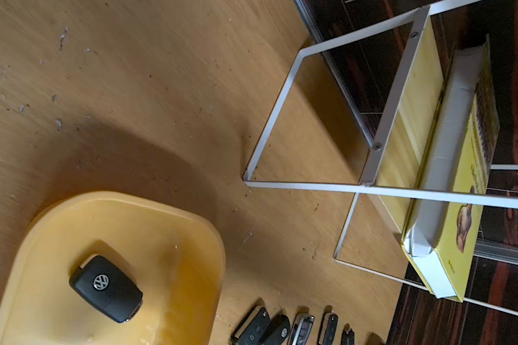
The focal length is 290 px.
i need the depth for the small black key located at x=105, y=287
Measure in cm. around 25.4 centimetres
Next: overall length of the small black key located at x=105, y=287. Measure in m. around 0.067 metres
